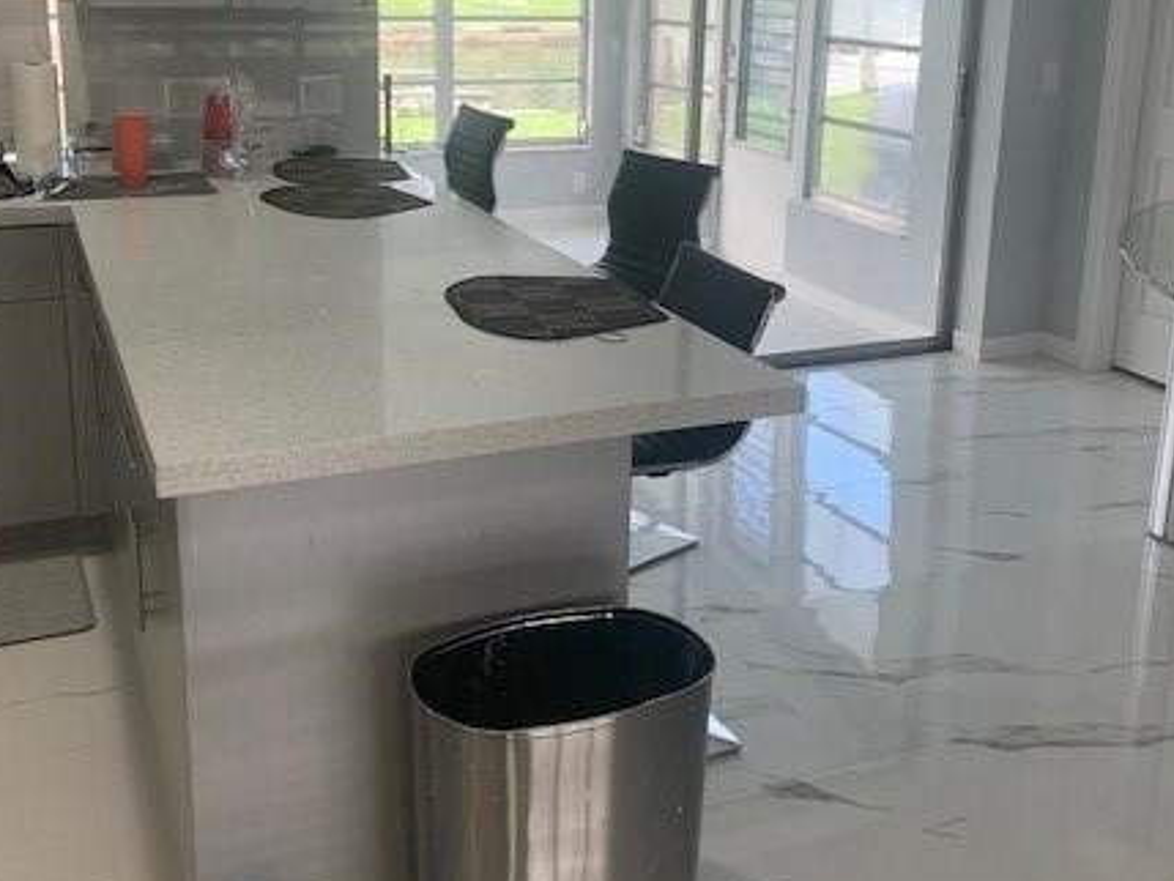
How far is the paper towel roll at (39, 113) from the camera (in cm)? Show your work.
Opposite edges: (34, 62), (39, 178)
Real size: about 32.3 cm
Size in pixels = sqrt((39 - 34)^2 + (178 - 62)^2) = 116 px
Focal length: about 1280 px
Distance = focal length * real size / size in pixels = 1280 * 32.3 / 116 = 356.4 cm
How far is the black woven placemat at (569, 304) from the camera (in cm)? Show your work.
Opposite edges: (451, 311), (659, 307)
Real size: about 35.8 cm
Size in pixels = sqrt((659 - 451)^2 + (311 - 307)^2) = 208 px
Distance = focal length * real size / size in pixels = 1280 * 35.8 / 208 = 220.3 cm
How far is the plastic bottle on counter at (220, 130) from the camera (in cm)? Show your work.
Opposite edges: (219, 84), (221, 175)
Real size: about 26.7 cm
Size in pixels = sqrt((221 - 219)^2 + (175 - 84)^2) = 91 px
Distance = focal length * real size / size in pixels = 1280 * 26.7 / 91 = 375.6 cm
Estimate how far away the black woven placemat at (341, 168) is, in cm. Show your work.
Opposite edges: (273, 167), (407, 170)
Real size: about 38.8 cm
Size in pixels = sqrt((407 - 273)^2 + (170 - 167)^2) = 134 px
Distance = focal length * real size / size in pixels = 1280 * 38.8 / 134 = 370.6 cm
